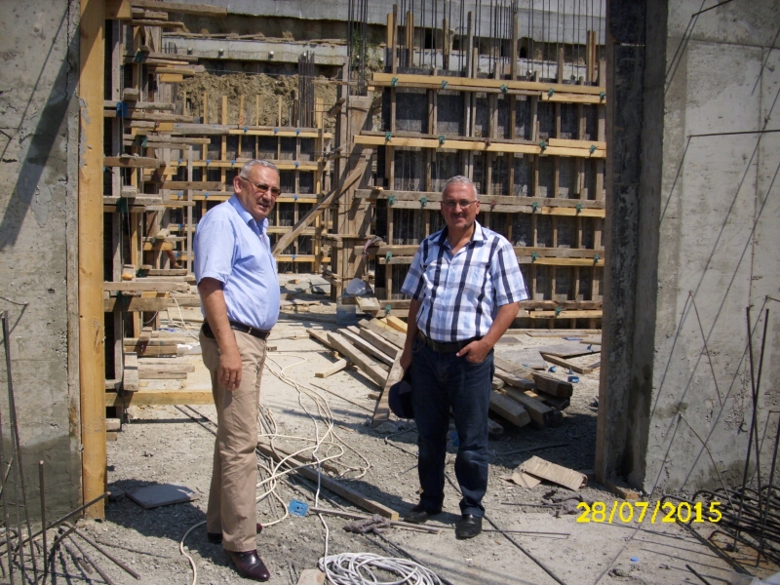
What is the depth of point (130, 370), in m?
6.584
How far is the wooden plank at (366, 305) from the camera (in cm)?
1124.2
